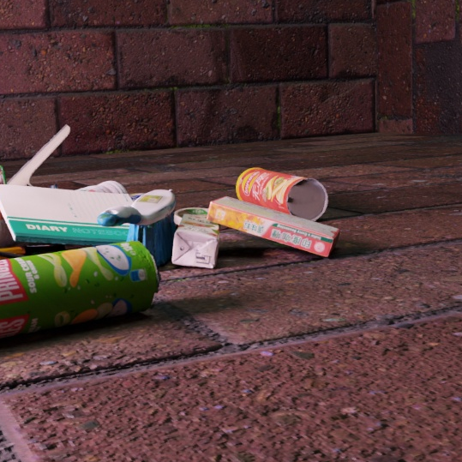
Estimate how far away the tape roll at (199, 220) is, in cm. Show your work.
Opposite edges: (173, 220), (219, 225)
True size parallel to the image plane ≈ 7.0 cm
Size in the image = √((219 − 173)² + (225 − 220)²) = 46 px
Focal length ≈ 790 px
Depth = focal length × true size ÷ size in the image = 790 × 7.0 ÷ 46 = 120.2 cm
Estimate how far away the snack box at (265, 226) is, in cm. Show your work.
Opposite edges: (208, 205), (333, 243)
True size parallel to the image plane ≈ 16.3 cm
Size in the image = √((333 − 208)² + (243 − 205)²) = 131 px
Depth = focal length × true size ÷ size in the image = 790 × 16.3 ÷ 131 = 98.3 cm
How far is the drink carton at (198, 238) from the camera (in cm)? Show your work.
Opposite edges: (195, 207), (195, 267)
True size parallel to the image plane ≈ 7.4 cm
Size in the image = 267 − 207 = 60 px
Depth = focal length × true size ÷ size in the image = 790 × 7.4 ÷ 60 = 97.4 cm
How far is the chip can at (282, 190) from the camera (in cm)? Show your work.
Opposite edges: (237, 177), (328, 203)
True size parallel to the image plane ≈ 15.5 cm
Size in the image = √((328 − 237)² + (203 − 177)²) = 95 px
Depth = focal length × true size ÷ size in the image = 790 × 15.5 ÷ 95 = 128.9 cm
